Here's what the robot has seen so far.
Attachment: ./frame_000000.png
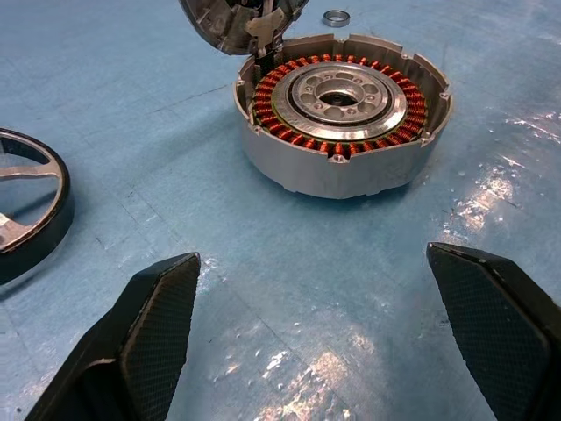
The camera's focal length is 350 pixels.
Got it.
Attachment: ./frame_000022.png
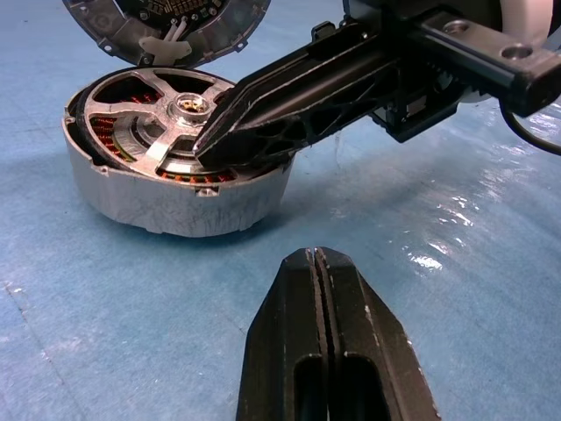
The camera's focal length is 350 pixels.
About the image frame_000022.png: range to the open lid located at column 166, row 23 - 146 millimeters
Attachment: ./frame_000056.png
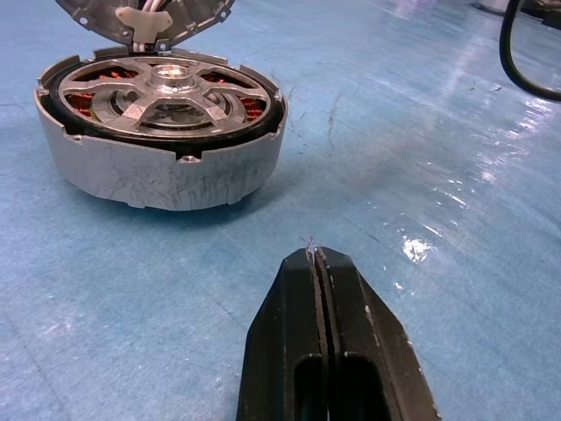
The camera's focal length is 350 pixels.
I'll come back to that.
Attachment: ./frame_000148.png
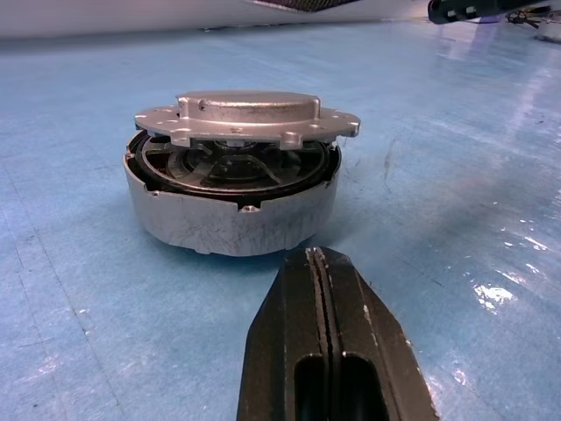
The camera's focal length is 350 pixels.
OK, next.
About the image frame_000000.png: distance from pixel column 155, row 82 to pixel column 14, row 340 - 168 millimeters
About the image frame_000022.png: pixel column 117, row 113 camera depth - 130 millimeters
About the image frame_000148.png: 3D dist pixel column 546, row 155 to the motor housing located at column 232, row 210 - 266 millimeters
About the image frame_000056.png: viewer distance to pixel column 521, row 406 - 109 millimeters
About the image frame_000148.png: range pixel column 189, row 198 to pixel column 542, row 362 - 135 millimeters
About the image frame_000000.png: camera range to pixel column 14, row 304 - 129 millimeters
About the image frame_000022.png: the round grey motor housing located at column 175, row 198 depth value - 118 millimeters
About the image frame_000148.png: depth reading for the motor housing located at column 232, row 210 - 122 millimeters
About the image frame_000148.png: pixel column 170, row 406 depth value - 100 millimeters
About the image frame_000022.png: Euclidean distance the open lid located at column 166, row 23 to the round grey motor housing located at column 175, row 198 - 83 millimeters
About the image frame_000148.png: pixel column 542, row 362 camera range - 119 millimeters
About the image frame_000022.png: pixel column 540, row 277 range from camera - 167 millimeters
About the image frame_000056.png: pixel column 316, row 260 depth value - 85 millimeters
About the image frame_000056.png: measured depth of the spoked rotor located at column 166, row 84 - 132 millimeters
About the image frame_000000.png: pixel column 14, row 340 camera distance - 120 millimeters
